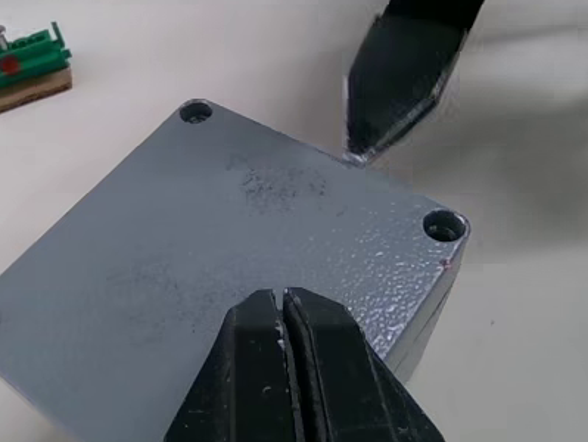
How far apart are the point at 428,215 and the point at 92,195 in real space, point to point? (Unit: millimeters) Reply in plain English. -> From the point at 428,215 to the point at 92,195 it is 72 mm.
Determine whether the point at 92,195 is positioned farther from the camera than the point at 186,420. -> Yep
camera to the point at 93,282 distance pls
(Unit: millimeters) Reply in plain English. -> Measured from the camera, the point at 93,282 is 112 mm away.
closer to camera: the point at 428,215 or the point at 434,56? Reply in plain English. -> Checking the point at 428,215 against the point at 434,56, the one with less depth is the point at 428,215.
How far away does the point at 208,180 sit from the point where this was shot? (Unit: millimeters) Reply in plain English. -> Along the camera's viewing axis, the point at 208,180 is 128 mm out.
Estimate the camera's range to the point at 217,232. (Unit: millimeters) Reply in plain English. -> From the lens, the point at 217,232 is about 120 mm away.
